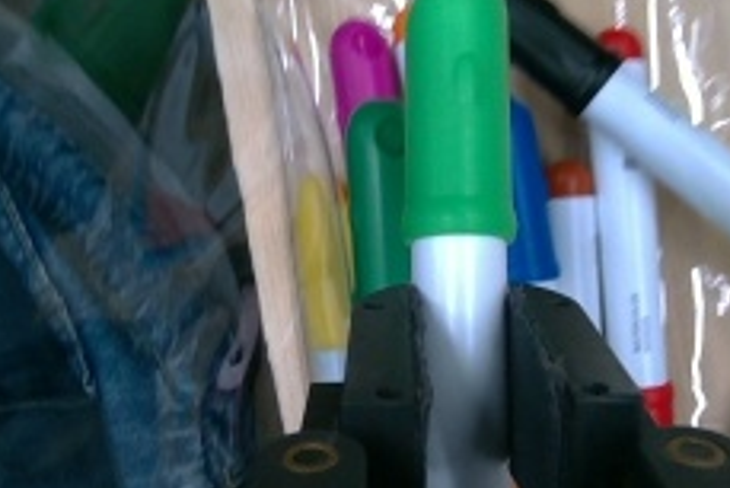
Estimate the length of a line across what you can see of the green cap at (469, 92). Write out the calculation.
Real span ≈ 1.7 cm
Edges: (406, 92), (508, 92)
Span in the image = 508 − 406 = 102 px
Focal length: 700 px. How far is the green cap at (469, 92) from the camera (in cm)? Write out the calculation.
Distance from the camera = focal length × real span / span in the image = 700 × 1.7 / 102 = 11.7 cm
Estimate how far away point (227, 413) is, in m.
0.237
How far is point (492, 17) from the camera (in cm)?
12.0
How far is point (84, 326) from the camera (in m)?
0.228
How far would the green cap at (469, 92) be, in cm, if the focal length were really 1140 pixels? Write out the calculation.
Distance from the camera = focal length × real span / span in the image = 1140 × 1.7 / 102 = 19.0 cm
